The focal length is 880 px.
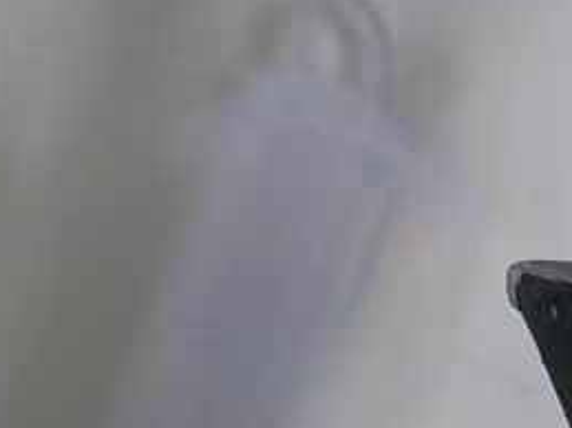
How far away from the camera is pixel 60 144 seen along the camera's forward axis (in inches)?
7.21

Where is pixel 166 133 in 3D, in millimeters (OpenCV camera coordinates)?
(-26, -17, 188)

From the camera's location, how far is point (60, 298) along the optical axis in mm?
172

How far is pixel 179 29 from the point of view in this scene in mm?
195

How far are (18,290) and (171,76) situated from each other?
5.7cm

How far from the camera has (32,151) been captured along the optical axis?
7.15 inches

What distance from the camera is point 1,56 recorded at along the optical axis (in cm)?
18.6

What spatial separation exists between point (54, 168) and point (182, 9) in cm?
4.6

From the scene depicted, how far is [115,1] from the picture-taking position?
194 millimetres

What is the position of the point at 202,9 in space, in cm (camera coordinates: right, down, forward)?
(-1.9, -4.5, 19.8)

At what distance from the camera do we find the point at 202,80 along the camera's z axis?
0.192m

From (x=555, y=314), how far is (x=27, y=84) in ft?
0.421

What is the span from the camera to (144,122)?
18.8 centimetres

